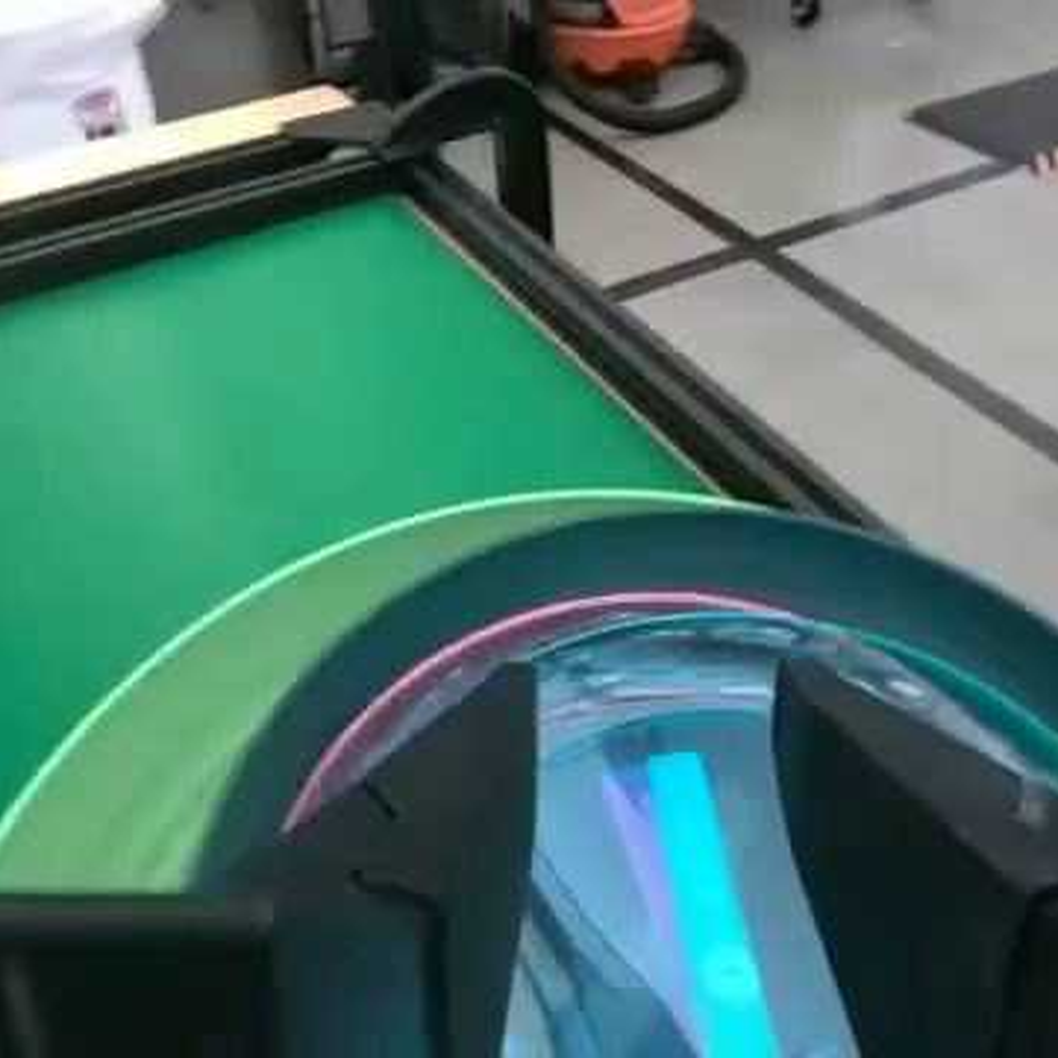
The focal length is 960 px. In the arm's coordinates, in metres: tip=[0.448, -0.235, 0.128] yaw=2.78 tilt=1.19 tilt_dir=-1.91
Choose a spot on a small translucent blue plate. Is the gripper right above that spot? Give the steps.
Small translucent blue plate: at (680, 859)
Spot straight below the gripper: (644, 1025)
Error right in the picture ≈ 0.010 m
Error up in the picture ≈ 0.031 m
Picture right, in the arm's axes = (cos(yaw), sin(yaw)) = (cos(2.78), sin(2.78)) = (-0.935, 0.354)
Picture up, in the arm's axes = (-sin(yaw), cos(yaw)) = (-0.354, -0.935)
Move = error right × picture right + error up × picture up = 0.010 × (-0.935, 0.354) + 0.031 × (-0.354, -0.935) = (-0.020, -0.025) m
New position = tip + move = (0.448, -0.235) + (-0.020, -0.025) = (0.428, -0.260) m
Length of the move = √((-0.020)² + (-0.025)²) = 0.032 m
Lined up (within 0.02 m)? 0.032 ≥ 0.02, so no
